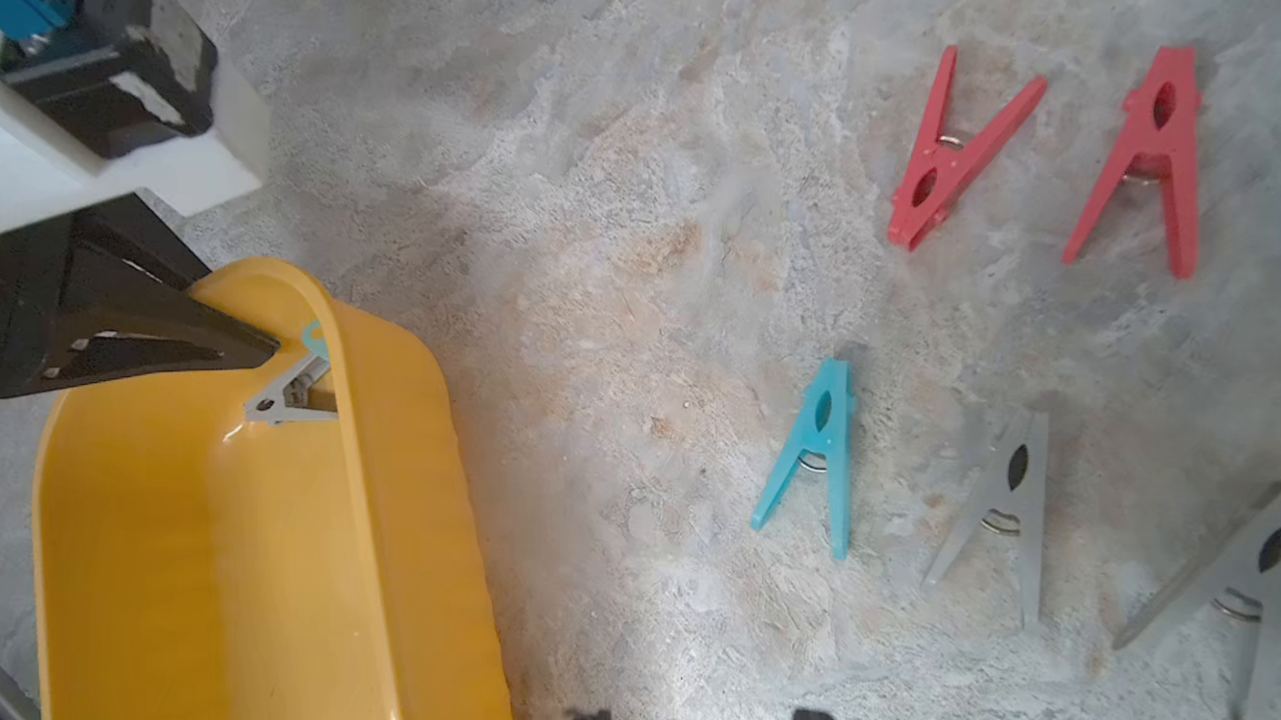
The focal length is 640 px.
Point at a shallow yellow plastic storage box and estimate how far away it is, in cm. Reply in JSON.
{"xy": [277, 699], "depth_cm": 27.5}
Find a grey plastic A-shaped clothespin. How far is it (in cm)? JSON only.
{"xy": [1246, 575], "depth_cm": 15.1}
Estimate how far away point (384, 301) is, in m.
0.288
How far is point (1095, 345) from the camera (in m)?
0.178
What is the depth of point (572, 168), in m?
0.254
